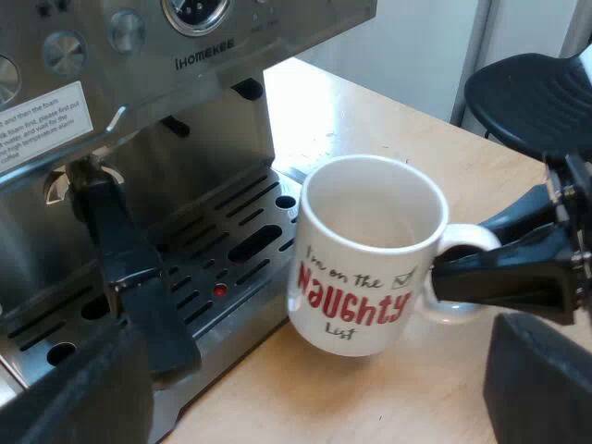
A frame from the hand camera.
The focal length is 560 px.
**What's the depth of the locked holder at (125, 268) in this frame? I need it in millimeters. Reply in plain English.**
The locked holder at (125, 268) has a depth from the camera of 241 millimeters.

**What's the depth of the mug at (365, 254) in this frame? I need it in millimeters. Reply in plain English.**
The mug at (365, 254) has a depth from the camera of 282 millimeters.

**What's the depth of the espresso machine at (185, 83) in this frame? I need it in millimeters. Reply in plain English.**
The espresso machine at (185, 83) has a depth from the camera of 282 millimeters.

